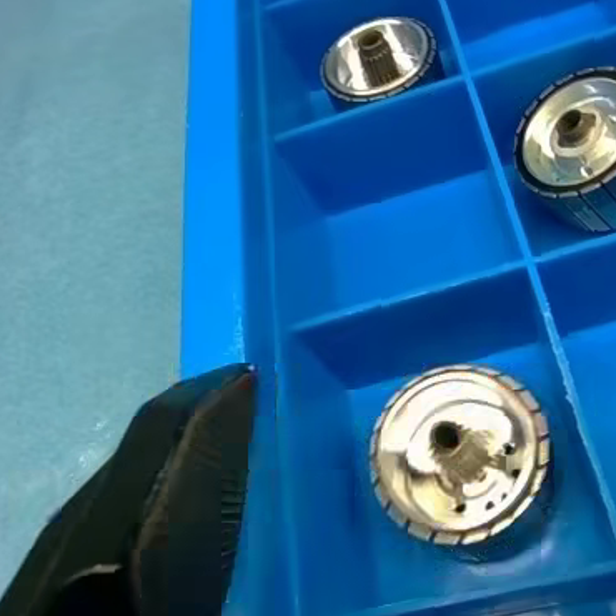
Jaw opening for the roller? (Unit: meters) Roughly 0.04 metres.
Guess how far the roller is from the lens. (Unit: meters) Roughly 0.13 metres.
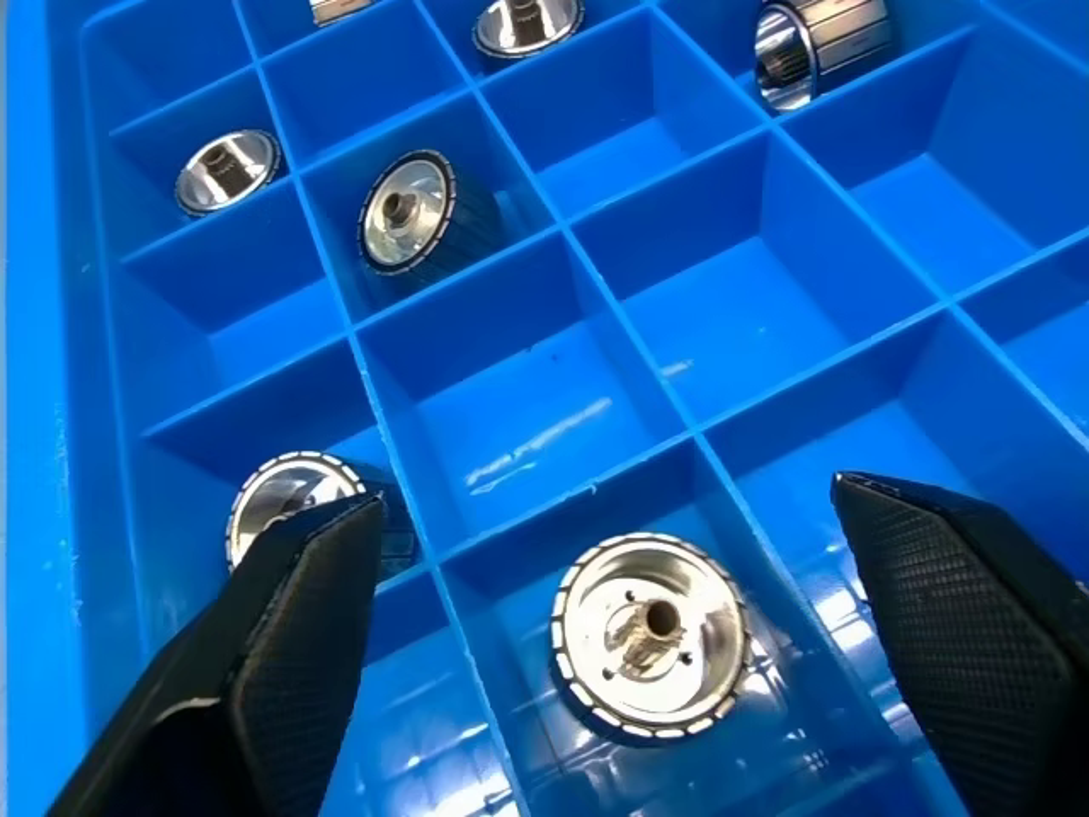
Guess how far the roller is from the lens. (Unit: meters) Roughly 0.12 metres.
